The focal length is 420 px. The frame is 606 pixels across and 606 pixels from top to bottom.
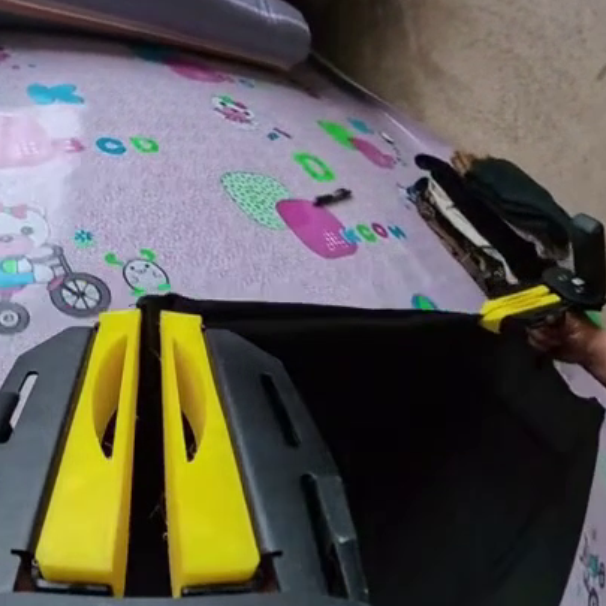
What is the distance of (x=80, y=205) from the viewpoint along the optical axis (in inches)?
15.98

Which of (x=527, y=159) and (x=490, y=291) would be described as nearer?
(x=490, y=291)

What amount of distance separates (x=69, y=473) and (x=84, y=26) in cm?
101.0

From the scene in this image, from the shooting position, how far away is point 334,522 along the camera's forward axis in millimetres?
73

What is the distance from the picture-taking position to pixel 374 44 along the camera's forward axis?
139.6 centimetres

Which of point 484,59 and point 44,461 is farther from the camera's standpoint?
point 484,59

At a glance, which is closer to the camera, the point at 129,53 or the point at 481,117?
the point at 129,53

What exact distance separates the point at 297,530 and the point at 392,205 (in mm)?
874

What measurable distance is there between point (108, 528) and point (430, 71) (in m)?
1.572

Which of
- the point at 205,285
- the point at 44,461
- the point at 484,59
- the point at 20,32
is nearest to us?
the point at 44,461

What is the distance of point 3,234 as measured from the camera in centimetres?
32.7

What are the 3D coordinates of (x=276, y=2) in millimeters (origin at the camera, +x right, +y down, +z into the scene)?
(-17, -843, 1040)

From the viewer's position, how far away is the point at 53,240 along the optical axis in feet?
1.170

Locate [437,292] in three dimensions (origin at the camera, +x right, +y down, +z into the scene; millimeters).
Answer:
(236, -19, 739)

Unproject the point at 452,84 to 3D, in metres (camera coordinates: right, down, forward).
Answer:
(0.530, -0.695, 1.292)

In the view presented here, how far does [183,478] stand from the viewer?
7.2 centimetres

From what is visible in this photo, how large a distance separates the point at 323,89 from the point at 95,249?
117.6cm

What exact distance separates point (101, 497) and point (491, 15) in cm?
157.3

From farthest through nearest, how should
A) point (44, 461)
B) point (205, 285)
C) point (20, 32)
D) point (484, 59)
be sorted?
point (484, 59) → point (20, 32) → point (205, 285) → point (44, 461)

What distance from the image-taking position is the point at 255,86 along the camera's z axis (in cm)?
98.4

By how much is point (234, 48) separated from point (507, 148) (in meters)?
0.874

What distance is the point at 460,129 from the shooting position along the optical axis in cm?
132.5

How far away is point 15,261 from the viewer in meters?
0.317
